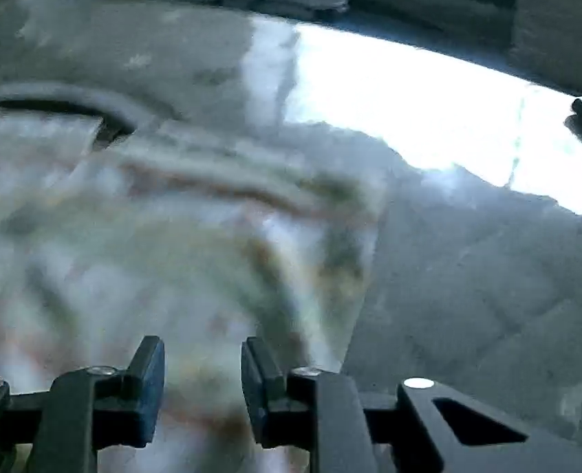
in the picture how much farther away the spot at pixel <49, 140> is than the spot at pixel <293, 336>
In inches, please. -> 3.8
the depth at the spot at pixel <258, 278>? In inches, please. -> 8.6
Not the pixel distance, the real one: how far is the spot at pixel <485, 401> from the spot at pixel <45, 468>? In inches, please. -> 7.1
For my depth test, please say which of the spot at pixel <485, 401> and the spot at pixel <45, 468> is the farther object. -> spot at pixel <485, 401>
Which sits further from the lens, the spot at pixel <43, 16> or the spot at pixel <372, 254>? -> spot at pixel <43, 16>
